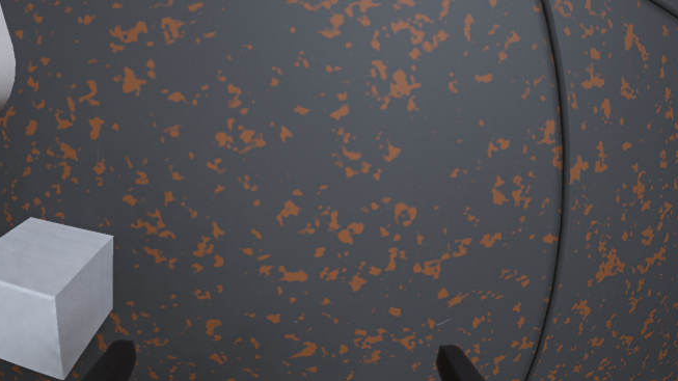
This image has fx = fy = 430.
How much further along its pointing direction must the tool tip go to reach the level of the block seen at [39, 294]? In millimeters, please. 26 mm ahead.
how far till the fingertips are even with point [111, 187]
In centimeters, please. Approximately 7.7 cm.
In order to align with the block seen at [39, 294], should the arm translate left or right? Left for the block seen at [39, 294].
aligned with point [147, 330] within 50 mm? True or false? false
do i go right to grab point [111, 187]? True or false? false
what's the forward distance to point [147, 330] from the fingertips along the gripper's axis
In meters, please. Estimated 0.077 m.
